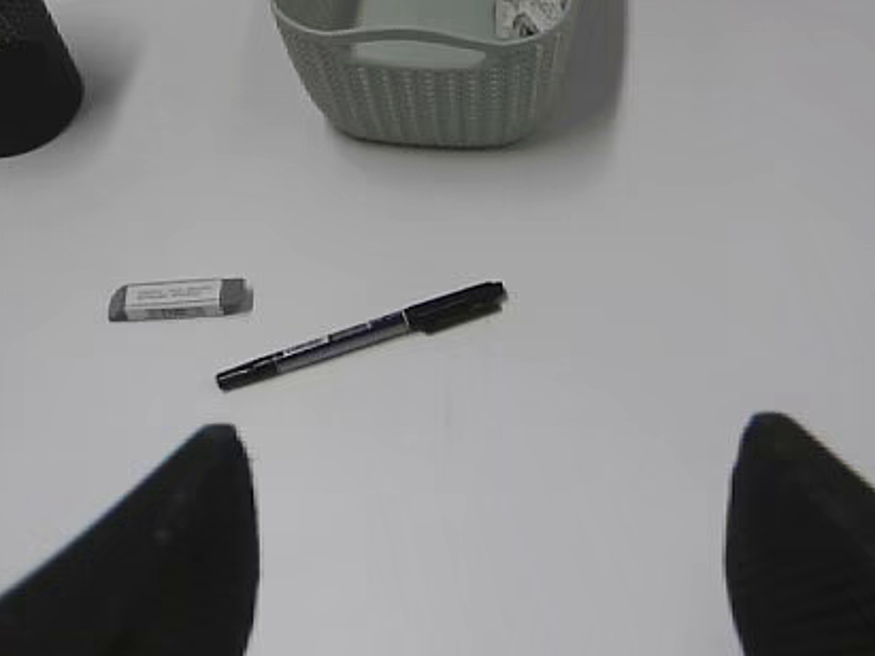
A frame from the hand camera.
What is the lateral distance, with direction, from the gripper tips to the grey-and-white eraser @ <207, 297>?
Left 0.129 meters.
How far should I advance the hand so its fingertips are level with the grey-and-white eraser @ <207, 297>?
0.348 meters.
